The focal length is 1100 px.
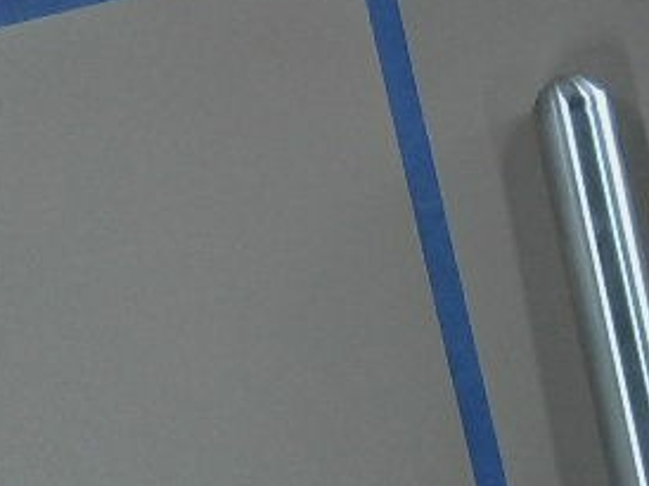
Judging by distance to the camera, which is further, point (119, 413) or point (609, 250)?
point (119, 413)

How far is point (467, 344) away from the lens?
35.7cm

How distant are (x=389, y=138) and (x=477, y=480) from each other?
0.115 meters

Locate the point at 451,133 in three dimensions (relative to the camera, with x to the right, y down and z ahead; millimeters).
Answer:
(41, -35, 355)

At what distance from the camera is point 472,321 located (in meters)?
0.356

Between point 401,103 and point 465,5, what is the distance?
37 mm

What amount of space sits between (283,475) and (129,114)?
12.8 cm

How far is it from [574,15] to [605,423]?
13.0cm

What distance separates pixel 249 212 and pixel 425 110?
0.066m

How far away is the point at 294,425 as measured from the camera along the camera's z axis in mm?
360

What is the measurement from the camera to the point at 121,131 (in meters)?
0.360

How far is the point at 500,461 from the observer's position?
35.7cm

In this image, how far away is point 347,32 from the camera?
356mm

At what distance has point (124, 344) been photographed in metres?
0.362

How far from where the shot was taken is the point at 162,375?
1.186ft

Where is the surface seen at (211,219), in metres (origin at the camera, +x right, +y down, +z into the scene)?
(-0.037, -0.008, 0.359)

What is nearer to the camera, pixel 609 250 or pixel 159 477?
pixel 609 250

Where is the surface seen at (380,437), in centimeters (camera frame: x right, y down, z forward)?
(1.8, 6.3, 35.9)

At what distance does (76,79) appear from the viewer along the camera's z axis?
360 mm

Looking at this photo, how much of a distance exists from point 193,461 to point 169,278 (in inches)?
2.38
